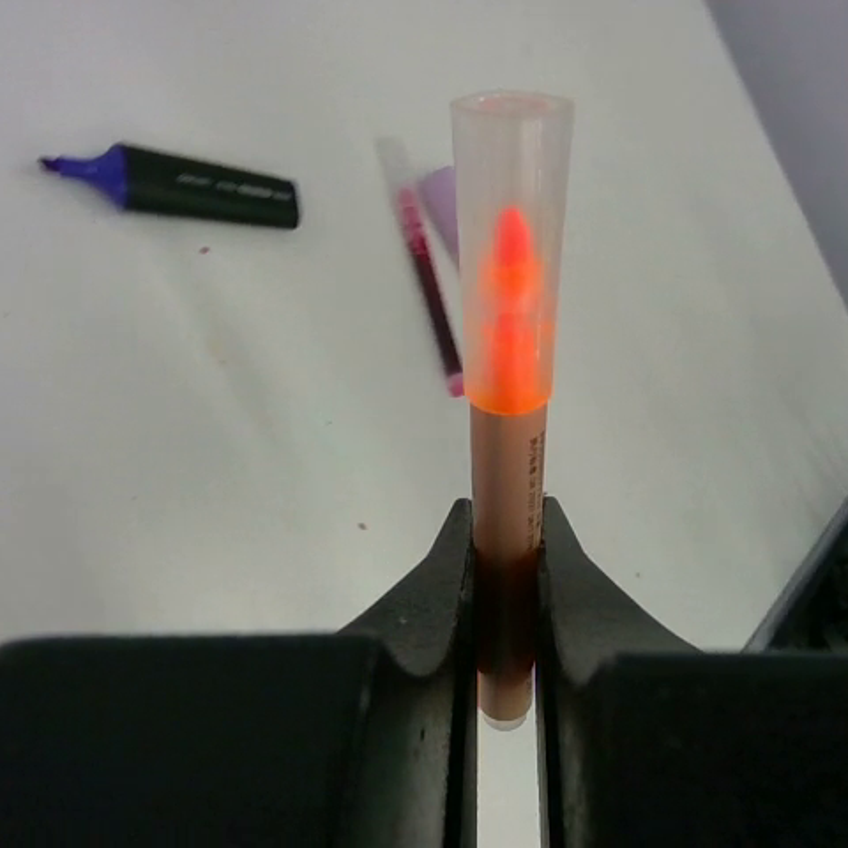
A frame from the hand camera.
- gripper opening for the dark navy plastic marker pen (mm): 25
